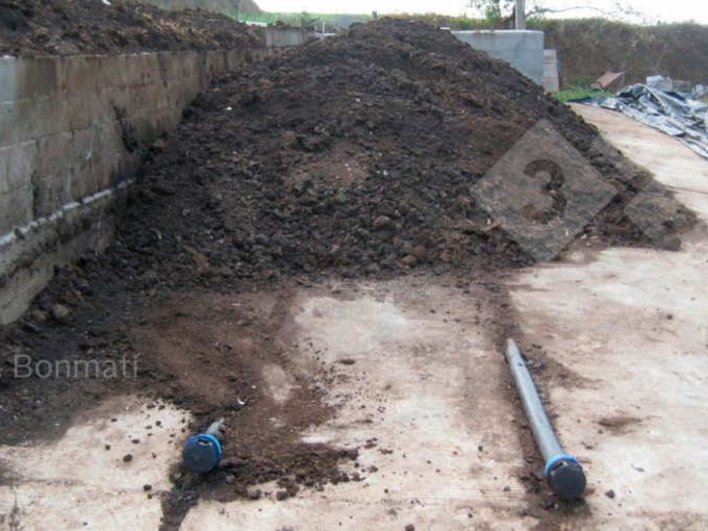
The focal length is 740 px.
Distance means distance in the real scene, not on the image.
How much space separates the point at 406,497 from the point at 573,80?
24358mm

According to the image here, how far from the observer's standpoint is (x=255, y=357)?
15.5 ft

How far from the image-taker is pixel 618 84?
81.2 feet

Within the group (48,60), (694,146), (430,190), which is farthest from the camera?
(694,146)

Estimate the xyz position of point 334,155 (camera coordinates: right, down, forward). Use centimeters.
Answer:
(-19, -110, 742)

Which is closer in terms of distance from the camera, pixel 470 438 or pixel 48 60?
pixel 470 438

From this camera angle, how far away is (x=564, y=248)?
23.5ft

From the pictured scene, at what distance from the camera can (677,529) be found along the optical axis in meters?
3.17

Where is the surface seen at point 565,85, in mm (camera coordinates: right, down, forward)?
(6919, -5868, 24360)

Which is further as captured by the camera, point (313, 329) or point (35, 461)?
point (313, 329)

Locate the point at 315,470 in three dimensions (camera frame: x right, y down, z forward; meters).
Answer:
(-0.18, 0.98, 3.54)

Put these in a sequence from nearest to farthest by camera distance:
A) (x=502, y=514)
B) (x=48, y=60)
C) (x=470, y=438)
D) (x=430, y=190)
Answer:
(x=502, y=514), (x=470, y=438), (x=48, y=60), (x=430, y=190)

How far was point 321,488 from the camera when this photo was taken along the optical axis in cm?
340

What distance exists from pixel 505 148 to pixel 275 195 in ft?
9.73

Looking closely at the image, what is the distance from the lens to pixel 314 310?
5.51 m

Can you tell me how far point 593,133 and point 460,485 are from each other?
29.6ft

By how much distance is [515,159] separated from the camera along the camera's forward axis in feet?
27.3

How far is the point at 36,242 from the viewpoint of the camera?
199 inches

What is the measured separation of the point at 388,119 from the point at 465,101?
1.71 meters

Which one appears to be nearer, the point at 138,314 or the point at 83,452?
the point at 83,452

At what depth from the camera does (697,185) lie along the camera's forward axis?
9.41 meters

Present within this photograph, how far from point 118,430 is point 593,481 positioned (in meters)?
2.40

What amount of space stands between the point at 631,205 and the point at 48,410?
6.20 metres
